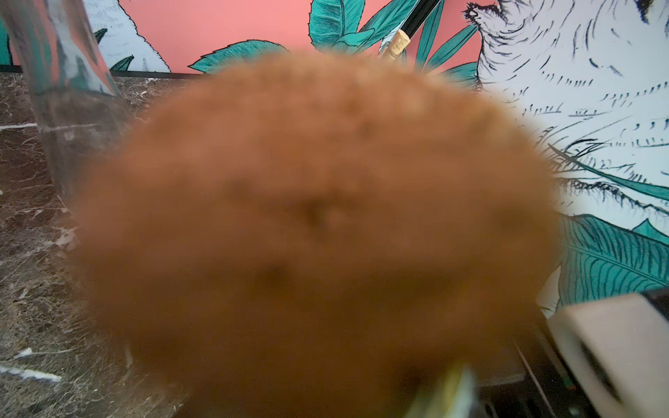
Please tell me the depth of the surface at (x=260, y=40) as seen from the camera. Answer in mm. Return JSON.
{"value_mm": 507}
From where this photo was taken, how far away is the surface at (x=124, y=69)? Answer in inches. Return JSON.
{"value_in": 17}
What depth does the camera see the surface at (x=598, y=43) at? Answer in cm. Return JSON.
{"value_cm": 43}
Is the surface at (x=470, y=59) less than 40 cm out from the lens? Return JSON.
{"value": false}
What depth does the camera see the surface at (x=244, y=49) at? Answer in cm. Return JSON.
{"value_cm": 50}
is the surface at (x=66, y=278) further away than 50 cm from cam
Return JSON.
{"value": false}
